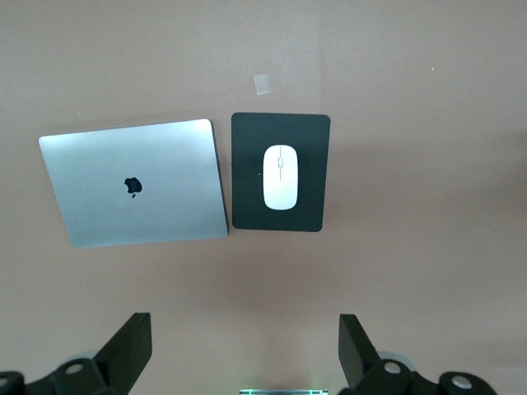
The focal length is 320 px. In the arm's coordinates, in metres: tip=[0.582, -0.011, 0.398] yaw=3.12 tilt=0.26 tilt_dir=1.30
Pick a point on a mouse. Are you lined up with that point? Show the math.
Mouse: at (281, 160)
Spot straight below the gripper: (274, 159)
Offset right in the picture ~ 0.011 m
Offset up in the picture ~ -0.001 m
Picture right, in the arm's axes = (cos(yaw), sin(yaw)) = (cos(3.12), sin(3.12)) = (-1.000, 0.022)
Picture up, in the arm's axes = (-sin(yaw), cos(yaw)) = (-0.022, -1.000)
Move = offset right * picture right + offset up * picture up = 0.011 * (-1.000, 0.022) + (-0.001) * (-0.022, -1.000) = (-0.011, 0.001) m
Goal = tip + move = (0.582, -0.011) + (-0.011, 0.001) = (0.571, -0.010) m
Length of the move = sqrt((-0.011)**2 + 0.001**2) = 0.011 m
Lined up (within 0.02 m)? 0.011 < 0.02, so yes
